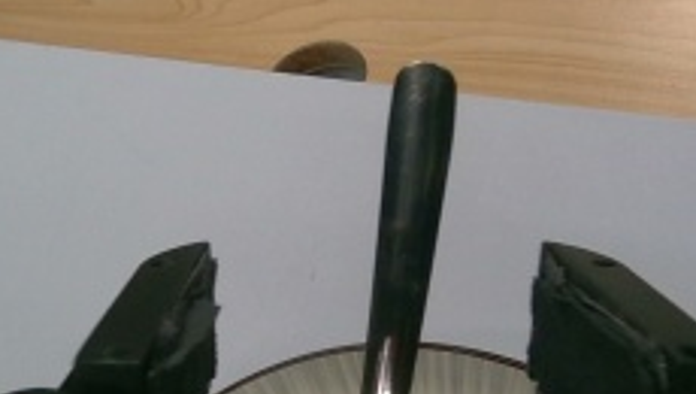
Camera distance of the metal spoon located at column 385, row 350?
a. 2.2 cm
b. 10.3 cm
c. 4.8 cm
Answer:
b. 10.3 cm
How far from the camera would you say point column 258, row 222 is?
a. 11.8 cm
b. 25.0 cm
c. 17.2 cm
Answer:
b. 25.0 cm
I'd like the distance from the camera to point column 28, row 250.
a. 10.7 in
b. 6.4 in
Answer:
a. 10.7 in
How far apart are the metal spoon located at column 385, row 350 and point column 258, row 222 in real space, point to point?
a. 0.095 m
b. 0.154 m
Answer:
b. 0.154 m
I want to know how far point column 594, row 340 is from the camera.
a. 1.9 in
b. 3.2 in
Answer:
b. 3.2 in
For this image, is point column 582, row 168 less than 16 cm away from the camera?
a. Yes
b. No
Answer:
b. No
